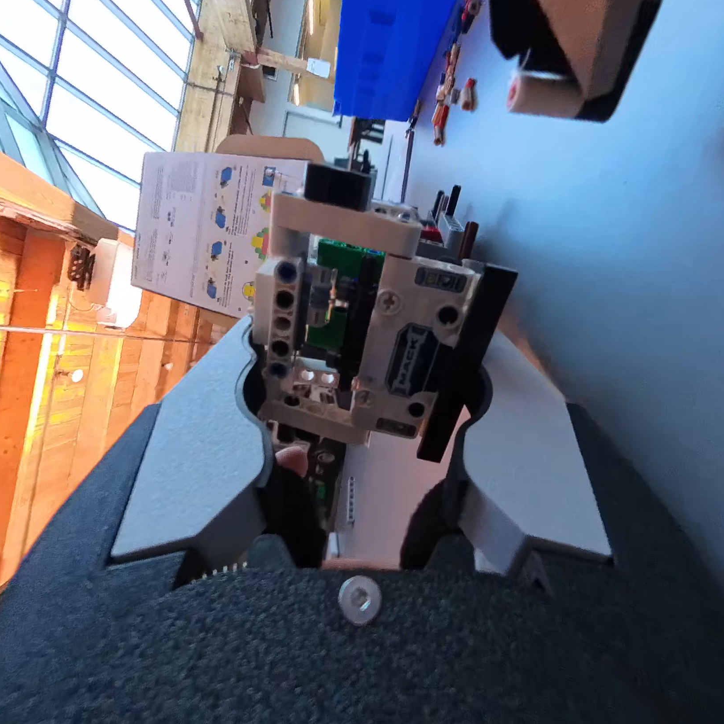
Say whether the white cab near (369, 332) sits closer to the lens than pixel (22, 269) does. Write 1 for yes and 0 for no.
1
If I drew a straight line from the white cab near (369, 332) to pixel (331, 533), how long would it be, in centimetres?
48.8 cm
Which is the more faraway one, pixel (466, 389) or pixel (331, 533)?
pixel (331, 533)
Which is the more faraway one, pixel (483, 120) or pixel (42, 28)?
pixel (42, 28)
